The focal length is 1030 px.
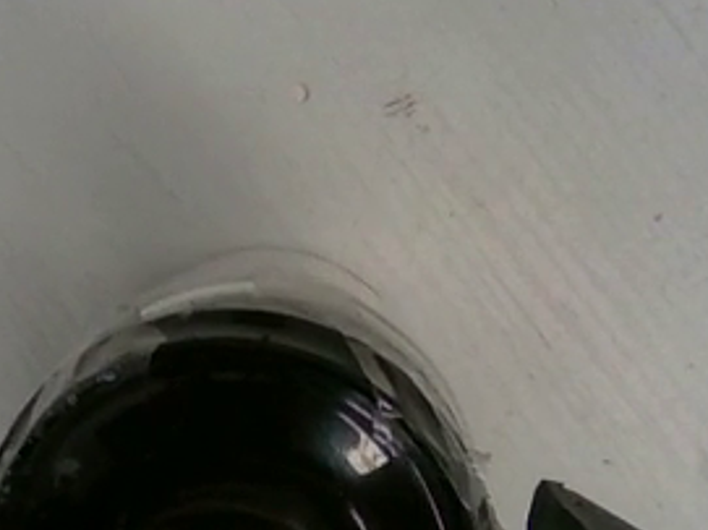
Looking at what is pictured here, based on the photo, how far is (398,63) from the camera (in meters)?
0.213

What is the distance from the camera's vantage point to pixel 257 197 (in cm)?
21.3

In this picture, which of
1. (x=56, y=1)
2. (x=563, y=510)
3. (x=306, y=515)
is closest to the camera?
(x=306, y=515)

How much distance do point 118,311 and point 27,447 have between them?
0.110 metres

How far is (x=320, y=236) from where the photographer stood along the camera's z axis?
0.701 feet

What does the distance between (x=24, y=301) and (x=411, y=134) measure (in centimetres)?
8.7

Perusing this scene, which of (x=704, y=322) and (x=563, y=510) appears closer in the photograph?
(x=563, y=510)

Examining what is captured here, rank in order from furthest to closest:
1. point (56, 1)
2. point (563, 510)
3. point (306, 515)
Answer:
point (56, 1) → point (563, 510) → point (306, 515)

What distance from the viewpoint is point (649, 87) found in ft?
0.709

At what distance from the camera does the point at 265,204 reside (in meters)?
0.213

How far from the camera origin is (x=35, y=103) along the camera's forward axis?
0.687ft

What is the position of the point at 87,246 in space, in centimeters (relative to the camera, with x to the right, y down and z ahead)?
(-5.5, -0.4, 21.1)

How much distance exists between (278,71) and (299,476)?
13.0 centimetres

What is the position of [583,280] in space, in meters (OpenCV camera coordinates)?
(0.047, 0.004, 0.217)

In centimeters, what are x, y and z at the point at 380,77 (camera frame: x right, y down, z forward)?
(0.5, -3.7, 21.3)

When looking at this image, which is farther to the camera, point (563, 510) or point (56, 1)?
point (56, 1)

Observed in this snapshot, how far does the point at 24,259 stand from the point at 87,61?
4.2cm

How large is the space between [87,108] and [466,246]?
82 millimetres

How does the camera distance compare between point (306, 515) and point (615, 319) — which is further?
point (615, 319)

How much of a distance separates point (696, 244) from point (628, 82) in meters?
0.036

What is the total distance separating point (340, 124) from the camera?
0.699ft

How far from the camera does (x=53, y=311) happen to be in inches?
8.32

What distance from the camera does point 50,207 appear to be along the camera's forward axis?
211mm
